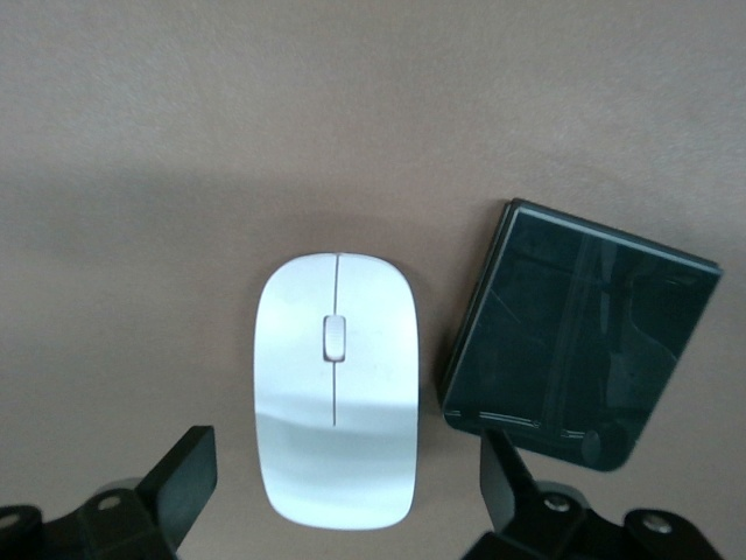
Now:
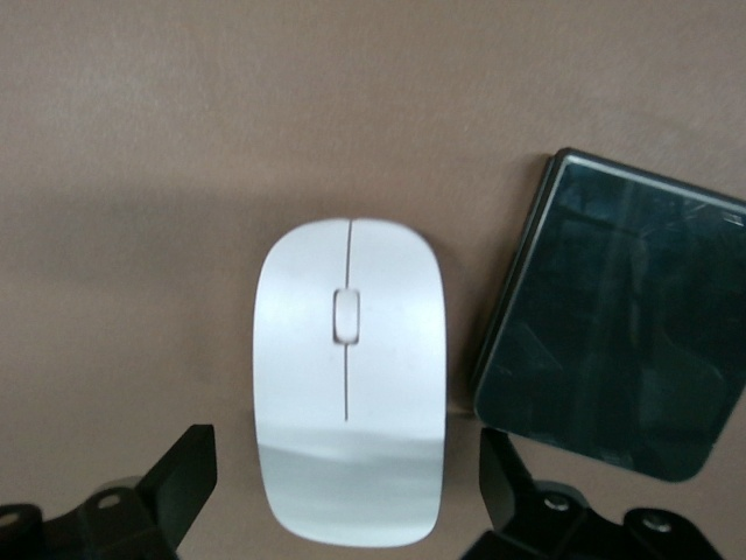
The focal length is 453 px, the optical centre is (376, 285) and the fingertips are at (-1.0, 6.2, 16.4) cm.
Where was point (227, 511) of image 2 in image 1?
[228, 501]
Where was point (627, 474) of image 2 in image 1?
[569, 465]
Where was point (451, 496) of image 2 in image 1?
[422, 483]
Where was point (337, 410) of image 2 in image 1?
[326, 416]
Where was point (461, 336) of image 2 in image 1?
[431, 349]
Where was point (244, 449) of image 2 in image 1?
[244, 449]
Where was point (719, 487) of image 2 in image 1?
[646, 473]
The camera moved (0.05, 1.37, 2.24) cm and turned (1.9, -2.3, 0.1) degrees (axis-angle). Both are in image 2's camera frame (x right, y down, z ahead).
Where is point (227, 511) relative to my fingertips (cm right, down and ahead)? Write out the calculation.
Match in image 1: (228, 501)
Lens distortion: small
Without the rotation = (228, 501) rotated by (-1.9, 2.3, -0.1) degrees = (246, 517)
Shift in x = 246 − 227 = 19 px
Pixels from centre = 246 − 376 = -130 px
Depth = (focal length × move right − pixels from centre × move ahead) / shift = (453 × 0.05 − (-130) × 2.24) / 19 = (22.65 − (-291.2)) / 19 = 313.85 / 19 = 16.5 cm
Right of the camera = (x − centre x) × depth / focal length = (227 − 376) × 16.5 / 453 = -5.4 cm
Down from the camera = (y − centre y) × depth / focal length = (511 − 285) × 16.5 / 453 = 8.2 cm
From the fingertips = (right, down, depth) − fingertips = (-5.4, 8.2, 16.5) − (-1.0, 6.2, 16.4) = (-4.4, 2.0, 0.1) cm
If I closed now, would that point be between the fingertips? no
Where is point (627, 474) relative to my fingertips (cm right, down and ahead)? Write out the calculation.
Match in image 1: (569, 465)
Lens distortion: small
Without the rotation = (569, 465) rotated by (-1.9, 2.3, -0.1) degrees = (594, 486)
Shift in x = 594 − 627 = -33 px
Pixels from centre = 594 − 376 = 218 px
Depth = (focal length × move right − pixels from centre × move ahead) / shift = (453 × 0.05 − 218 × 2.24) / (-33) = (22.65 − 488.32) / (-33) = -465.67 / (-33) = 14.1 cm
Right of the camera = (x − centre x) × depth / focal length = (627 − 376) × 14.1 / 453 = 7.8 cm
Down from the camera = (y − centre y) × depth / focal length = (474 − 285) × 14.1 / 453 = 5.9 cm
From the fingertips = (right, down, depth) − fingertips = (7.8, 5.9, 14.1) − (-1.0, 6.2, 16.4) = (8.8, -0.3, -2.3) cm
If I closed now, would that point be between the fingertips? no
